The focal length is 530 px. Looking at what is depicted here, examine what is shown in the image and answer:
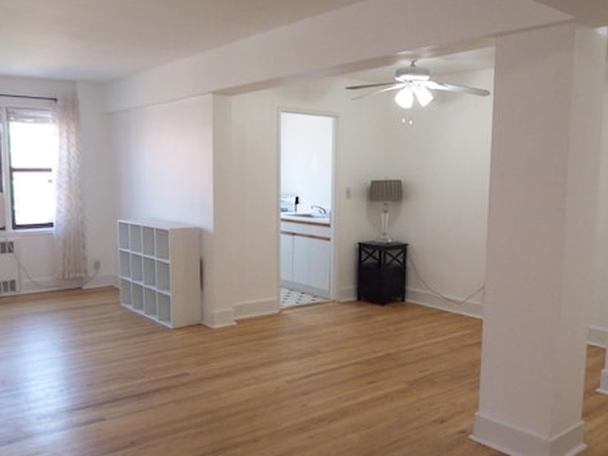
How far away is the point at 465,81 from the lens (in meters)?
5.82

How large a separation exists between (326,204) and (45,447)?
492 centimetres

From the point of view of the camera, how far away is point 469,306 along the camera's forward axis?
590cm

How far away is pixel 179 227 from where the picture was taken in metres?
5.38

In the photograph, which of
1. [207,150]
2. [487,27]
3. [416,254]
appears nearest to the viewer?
[487,27]

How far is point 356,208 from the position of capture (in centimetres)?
653

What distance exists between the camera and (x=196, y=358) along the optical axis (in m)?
4.46

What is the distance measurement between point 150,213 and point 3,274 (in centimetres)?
202

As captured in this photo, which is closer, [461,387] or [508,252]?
[508,252]

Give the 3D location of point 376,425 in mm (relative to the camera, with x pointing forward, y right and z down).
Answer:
(3285, 444, 1216)

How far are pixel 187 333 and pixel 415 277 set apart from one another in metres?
2.85

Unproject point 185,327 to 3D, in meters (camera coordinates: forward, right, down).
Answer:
(5.35, -1.19, 1.00)

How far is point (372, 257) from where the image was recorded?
644 cm

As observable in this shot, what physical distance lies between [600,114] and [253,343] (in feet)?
10.9

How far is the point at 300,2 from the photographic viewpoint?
3.45m

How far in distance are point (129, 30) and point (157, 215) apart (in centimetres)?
256

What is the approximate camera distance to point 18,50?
4924 millimetres

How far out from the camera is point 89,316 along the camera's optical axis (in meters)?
5.75

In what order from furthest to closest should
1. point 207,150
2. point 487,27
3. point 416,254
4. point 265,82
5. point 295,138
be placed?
point 295,138 > point 416,254 > point 207,150 > point 265,82 > point 487,27

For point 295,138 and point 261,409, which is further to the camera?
point 295,138

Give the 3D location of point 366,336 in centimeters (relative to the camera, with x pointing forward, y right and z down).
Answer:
(511, 60, 104)

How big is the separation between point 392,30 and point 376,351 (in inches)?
106

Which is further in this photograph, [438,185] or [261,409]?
[438,185]
